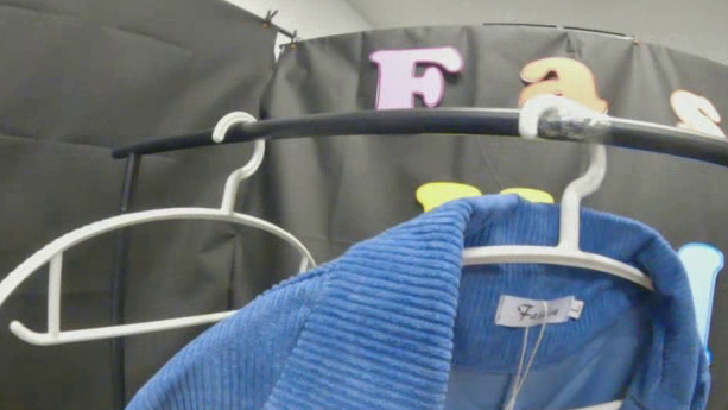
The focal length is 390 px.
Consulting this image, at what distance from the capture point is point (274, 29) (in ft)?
4.67

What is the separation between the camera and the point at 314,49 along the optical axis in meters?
1.36

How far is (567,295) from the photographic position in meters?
0.19

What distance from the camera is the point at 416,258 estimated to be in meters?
0.13

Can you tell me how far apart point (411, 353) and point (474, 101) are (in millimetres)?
1071

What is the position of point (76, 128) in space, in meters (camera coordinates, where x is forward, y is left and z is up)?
(0.753, 0.713, 0.261)

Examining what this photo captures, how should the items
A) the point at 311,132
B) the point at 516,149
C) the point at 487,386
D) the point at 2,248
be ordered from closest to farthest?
the point at 487,386 → the point at 311,132 → the point at 2,248 → the point at 516,149

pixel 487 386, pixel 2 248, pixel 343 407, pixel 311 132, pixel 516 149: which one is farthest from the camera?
pixel 516 149

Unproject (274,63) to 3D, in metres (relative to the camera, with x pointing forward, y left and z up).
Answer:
(1.401, 0.329, 0.656)

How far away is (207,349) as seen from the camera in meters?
0.13

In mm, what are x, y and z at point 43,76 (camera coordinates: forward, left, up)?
(667, 789, 435)

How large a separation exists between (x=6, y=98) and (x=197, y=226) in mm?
718

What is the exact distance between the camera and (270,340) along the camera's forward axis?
0.13 metres

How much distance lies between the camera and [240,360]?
0.13 m

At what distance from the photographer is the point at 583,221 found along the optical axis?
0.20m

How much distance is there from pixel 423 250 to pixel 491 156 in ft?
3.02

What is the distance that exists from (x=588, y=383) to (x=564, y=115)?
7.16 inches

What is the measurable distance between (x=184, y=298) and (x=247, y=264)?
0.23 m

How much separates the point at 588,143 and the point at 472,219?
0.10 metres

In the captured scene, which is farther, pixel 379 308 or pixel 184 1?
pixel 184 1

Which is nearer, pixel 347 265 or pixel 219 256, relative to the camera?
pixel 347 265

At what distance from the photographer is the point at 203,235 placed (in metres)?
1.06

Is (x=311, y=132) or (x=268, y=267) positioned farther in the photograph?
(x=268, y=267)
